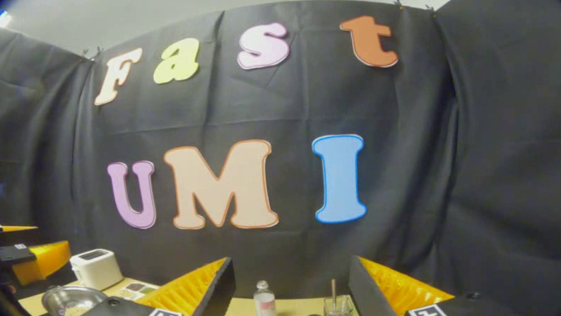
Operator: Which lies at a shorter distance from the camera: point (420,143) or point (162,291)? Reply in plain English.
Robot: Point (162,291) sits closer.
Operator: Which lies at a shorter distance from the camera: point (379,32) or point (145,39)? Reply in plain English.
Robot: Point (379,32) sits closer.
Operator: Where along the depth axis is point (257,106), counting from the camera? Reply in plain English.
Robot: Roughly 0.698 meters from the viewpoint.
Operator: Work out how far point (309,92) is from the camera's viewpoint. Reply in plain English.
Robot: It's roughly 0.673 meters from the lens.
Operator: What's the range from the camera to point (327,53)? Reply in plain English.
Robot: I'd estimate 0.667 meters.
